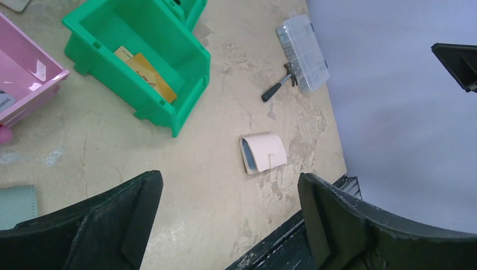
Would cropping away the left half of the photo leave the part of the pink bin at (32, 73) in it?
A. no
B. yes
A
The pink bin at (32, 73) sits toward which compass direction, west or east, if this photo was taken with the camera level and looking north?
A. east
B. west
B
Seen from the wrist camera, should the robot steer its gripper right or left to approach the thin credit card at (5, 99)?
A. right
B. left
B
